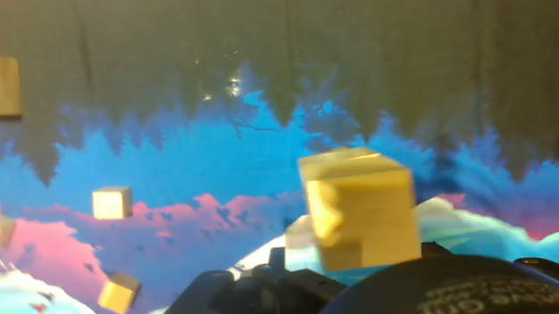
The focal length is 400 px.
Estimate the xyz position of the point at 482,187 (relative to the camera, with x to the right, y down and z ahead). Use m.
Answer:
(0.242, 0.037, 0.480)

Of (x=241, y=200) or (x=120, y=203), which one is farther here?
(x=241, y=200)

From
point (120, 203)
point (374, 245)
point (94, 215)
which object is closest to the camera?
point (374, 245)

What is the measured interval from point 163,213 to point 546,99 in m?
0.468

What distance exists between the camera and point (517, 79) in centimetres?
46.9

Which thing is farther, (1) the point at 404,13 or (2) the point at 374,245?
(1) the point at 404,13

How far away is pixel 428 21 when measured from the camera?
461 mm

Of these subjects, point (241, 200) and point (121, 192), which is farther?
point (241, 200)

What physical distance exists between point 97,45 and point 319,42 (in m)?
0.248

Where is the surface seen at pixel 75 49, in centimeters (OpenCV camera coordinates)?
(-22.7, -12.0, 45.5)

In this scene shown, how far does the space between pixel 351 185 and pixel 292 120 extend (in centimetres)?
24.3

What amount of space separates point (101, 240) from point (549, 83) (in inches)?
21.85

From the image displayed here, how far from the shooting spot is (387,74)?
1.527ft

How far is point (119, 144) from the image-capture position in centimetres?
46.7

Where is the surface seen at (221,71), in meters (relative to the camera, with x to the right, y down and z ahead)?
(-0.067, -0.097, 0.462)

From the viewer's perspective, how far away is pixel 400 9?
0.459 m

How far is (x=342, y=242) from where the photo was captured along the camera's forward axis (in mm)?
240

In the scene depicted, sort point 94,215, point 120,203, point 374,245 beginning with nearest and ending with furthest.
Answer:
point 374,245 → point 120,203 → point 94,215

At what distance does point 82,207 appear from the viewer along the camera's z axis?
472 mm

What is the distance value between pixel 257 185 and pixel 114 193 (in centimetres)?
15.7

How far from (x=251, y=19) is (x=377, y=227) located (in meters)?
0.308

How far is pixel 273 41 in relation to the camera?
18.09 inches

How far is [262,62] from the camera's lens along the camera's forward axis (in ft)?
1.515
